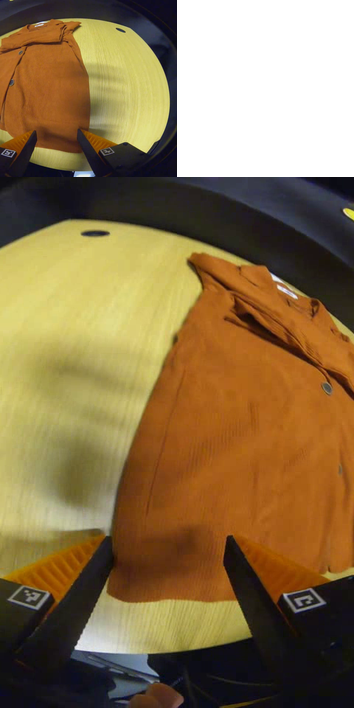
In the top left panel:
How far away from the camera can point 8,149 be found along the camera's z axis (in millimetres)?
36

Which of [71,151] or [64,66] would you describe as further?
[64,66]

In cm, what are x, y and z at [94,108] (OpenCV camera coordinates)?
(1.6, 4.7, 18.3)

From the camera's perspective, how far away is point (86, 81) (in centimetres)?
19.9

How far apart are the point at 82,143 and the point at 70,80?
151 millimetres

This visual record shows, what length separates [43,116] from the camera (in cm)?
15.4

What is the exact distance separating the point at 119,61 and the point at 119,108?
0.489 ft

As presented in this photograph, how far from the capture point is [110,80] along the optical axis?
21.3 cm

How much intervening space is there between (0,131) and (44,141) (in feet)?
0.512

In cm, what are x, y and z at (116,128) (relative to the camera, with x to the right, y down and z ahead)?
(7.2, 9.7, 17.1)

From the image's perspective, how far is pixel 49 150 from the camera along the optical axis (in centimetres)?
13.1

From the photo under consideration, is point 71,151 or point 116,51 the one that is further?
point 116,51

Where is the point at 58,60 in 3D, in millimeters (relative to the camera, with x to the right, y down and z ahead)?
(-76, -88, 213)

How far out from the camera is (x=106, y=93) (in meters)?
0.199

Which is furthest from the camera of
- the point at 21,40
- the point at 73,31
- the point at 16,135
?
the point at 73,31

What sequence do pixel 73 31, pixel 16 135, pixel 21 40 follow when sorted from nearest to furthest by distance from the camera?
pixel 16 135
pixel 21 40
pixel 73 31

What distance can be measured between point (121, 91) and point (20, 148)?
9.03 inches

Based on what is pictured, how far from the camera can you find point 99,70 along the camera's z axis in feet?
0.722

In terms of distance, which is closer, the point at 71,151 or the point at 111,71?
the point at 71,151

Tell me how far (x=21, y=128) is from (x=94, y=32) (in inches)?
17.62

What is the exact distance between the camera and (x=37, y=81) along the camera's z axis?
0.599ft

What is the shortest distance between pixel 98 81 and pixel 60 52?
142mm

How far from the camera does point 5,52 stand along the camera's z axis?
0.218 m
